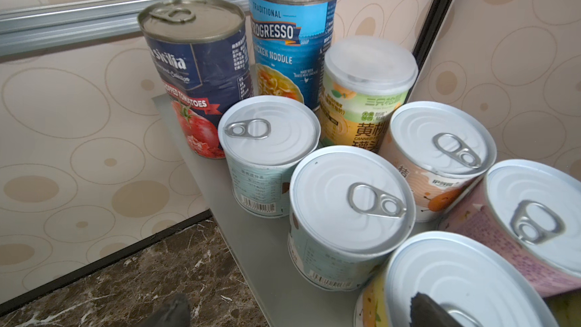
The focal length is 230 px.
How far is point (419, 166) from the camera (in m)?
0.15
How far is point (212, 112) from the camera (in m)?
0.19
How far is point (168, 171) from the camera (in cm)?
48.5
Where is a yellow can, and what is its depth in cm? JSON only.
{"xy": [469, 309], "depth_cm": 10.2}
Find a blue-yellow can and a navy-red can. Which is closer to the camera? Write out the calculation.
Blue-yellow can: at (291, 40), depth ≈ 20.6 cm
Navy-red can: at (196, 75), depth ≈ 16.2 cm
Compare the depths: 16.2 < 20.6
Closer: navy-red can
